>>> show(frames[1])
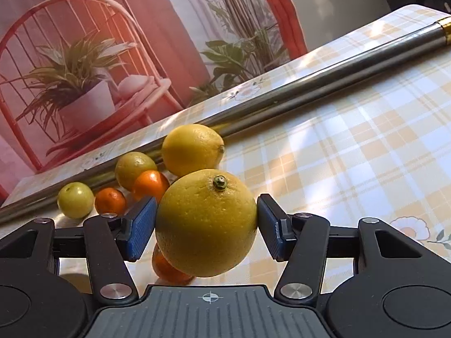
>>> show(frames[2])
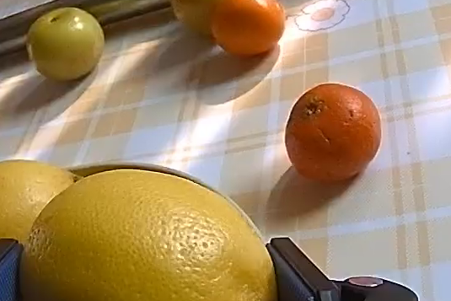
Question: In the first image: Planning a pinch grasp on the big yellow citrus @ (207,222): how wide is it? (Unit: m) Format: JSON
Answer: {"estimate_m": 0.043}

